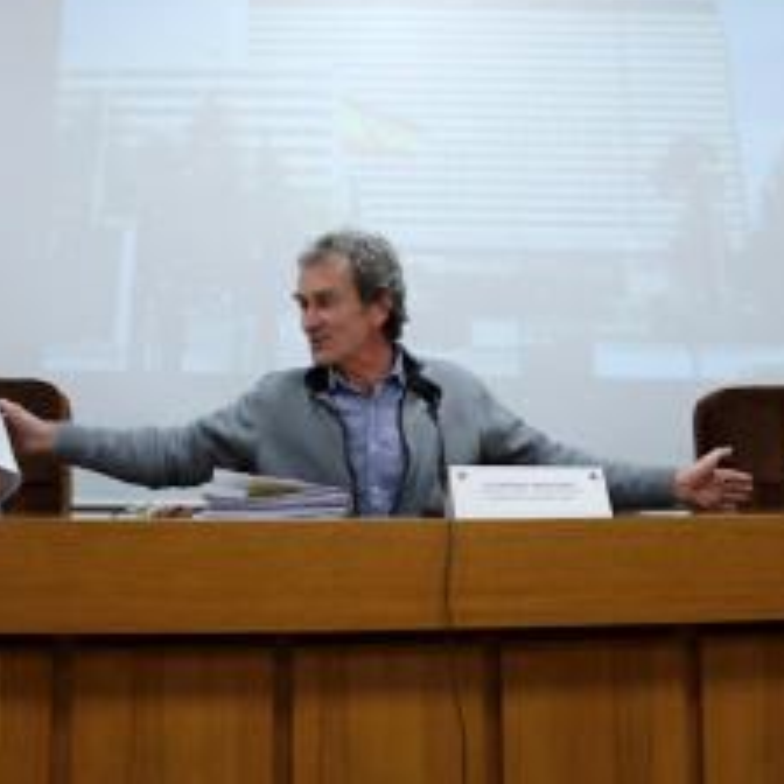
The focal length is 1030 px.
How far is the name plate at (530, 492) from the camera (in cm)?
112.3
